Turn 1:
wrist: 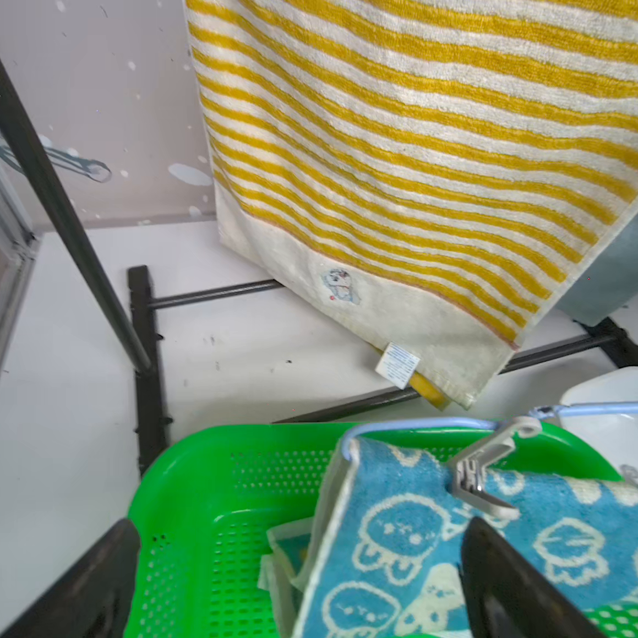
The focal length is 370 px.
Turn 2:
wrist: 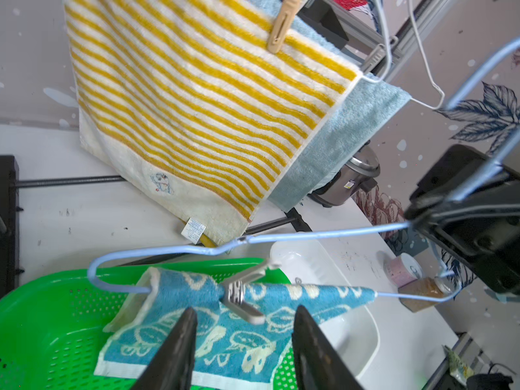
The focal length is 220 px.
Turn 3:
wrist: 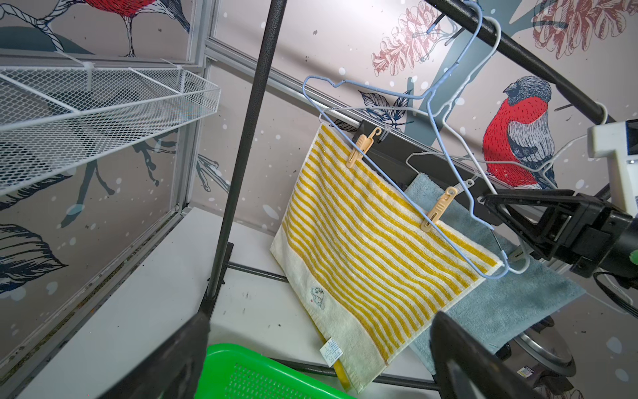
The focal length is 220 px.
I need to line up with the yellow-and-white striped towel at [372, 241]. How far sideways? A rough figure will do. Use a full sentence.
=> Measured left/right from the fingertips, the yellow-and-white striped towel at [372, 241] sits 9 cm to the right.
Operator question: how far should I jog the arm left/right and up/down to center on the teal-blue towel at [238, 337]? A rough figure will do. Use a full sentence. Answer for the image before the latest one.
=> The horizontal and vertical correction to target the teal-blue towel at [238, 337] is 1 cm to the left and 14 cm down.
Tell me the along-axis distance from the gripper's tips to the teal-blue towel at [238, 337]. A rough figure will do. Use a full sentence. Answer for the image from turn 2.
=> Looking down the gripper's axis, the fingertips are behind the teal-blue towel at [238, 337] by 8 cm.
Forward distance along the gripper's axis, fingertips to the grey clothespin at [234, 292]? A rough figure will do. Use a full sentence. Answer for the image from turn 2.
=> Depth-wise, along the approach, the grey clothespin at [234, 292] lies in front of the fingers by 5 cm.
